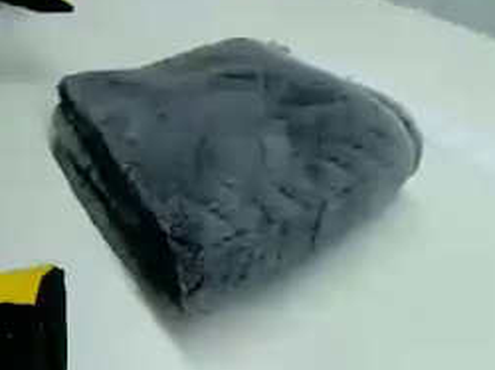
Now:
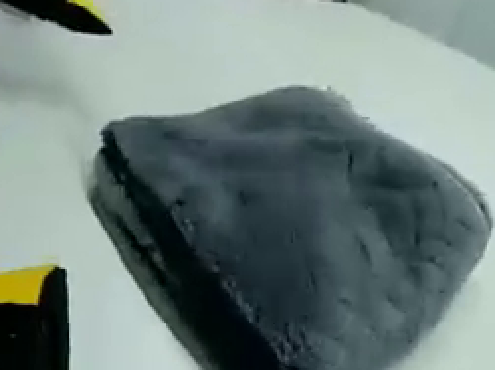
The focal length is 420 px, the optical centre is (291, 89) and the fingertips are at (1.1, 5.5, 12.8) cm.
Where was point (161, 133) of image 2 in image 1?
[106, 81]
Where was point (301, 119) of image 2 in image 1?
[226, 59]
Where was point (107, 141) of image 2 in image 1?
[62, 94]
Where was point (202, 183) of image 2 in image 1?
[132, 112]
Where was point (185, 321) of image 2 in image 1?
[114, 226]
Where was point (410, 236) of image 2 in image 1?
[314, 140]
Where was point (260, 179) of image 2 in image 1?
[179, 103]
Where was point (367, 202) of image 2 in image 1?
[274, 116]
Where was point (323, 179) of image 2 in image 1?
[236, 100]
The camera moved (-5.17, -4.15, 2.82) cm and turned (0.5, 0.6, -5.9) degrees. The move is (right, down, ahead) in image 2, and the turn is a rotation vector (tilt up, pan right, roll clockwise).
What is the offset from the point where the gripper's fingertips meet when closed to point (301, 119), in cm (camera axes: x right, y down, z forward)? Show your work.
Match in image 1: (226, 59)
Lens distortion: small
With the camera's turn undone = (226, 59) rotated by (-0.5, -0.6, 5.9) degrees = (225, 56)
Parallax in x = 225 − 301 = -76 px
Pixels from centre = 225 − 291 = -66 px
Depth = (focal length × move right − pixels from centre × move ahead) / parallax = (420 × (-5.17) − (-66) × 2.82) / (-76) = (-2171.4 − (-186.12)) / (-76) = -1985.28 / (-76) = 26.1 cm
Right of the camera = (x − centre x) × depth / focal length = (301 − 291) × 26.1 / 420 = 0.6 cm
Down from the camera = (y − centre y) × depth / focal length = (119 − 89) × 26.1 / 420 = 1.9 cm
Offset = (right, down, depth) − fingertips = (0.6, 1.9, 26.1) − (1.1, 5.5, 12.8) = (-0.5, -3.6, 13.3) cm
Is that point where the fingertips would close? no
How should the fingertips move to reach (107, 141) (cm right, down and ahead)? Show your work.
Match in image 1: (62, 94)
Lens distortion: too large to triangulate
Estimated depth ≈ 22.4 cm
Right of the camera ≈ -10.6 cm
Down from the camera ≈ 3.0 cm
Offset = (right, down, depth) − fingertips = (-10.6, 3.0, 22.4) − (1.1, 5.5, 12.8) = (-11.7, -2.5, 9.6) cm
Is that point where the fingertips would close? no
